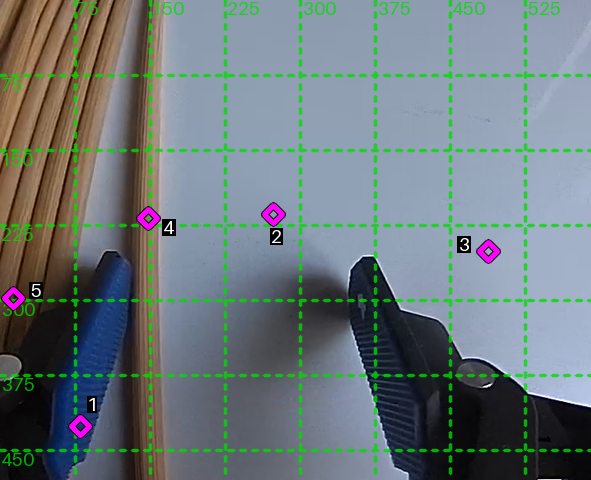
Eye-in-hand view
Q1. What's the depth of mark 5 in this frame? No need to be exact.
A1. 5 inches

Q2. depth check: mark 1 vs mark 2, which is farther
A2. Mark 2

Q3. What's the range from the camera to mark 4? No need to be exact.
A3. 5 inches

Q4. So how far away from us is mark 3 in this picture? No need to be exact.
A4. 6 inches

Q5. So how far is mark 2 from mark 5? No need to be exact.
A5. 3 inches

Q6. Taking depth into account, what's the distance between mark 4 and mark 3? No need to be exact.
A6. 4 inches

